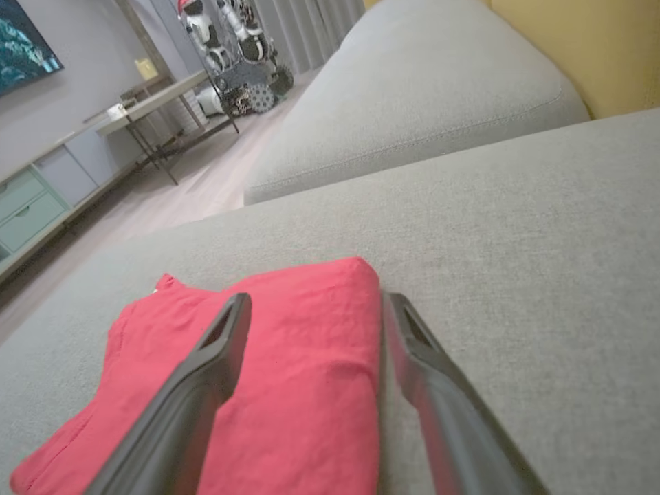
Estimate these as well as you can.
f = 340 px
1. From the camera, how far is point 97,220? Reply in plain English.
About 2.156 meters.
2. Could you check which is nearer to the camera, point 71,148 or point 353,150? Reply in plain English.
Point 353,150, I think.
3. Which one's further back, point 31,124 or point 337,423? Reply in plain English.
Point 31,124, by depth.
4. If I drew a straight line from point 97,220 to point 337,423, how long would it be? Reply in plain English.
Around 2.542 meters, point to point.
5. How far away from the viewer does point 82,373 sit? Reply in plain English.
Its depth is about 0.284 meters.
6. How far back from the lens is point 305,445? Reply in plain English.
The depth is 0.130 meters.
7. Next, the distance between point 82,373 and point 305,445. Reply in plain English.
Estimated: 0.265 meters.
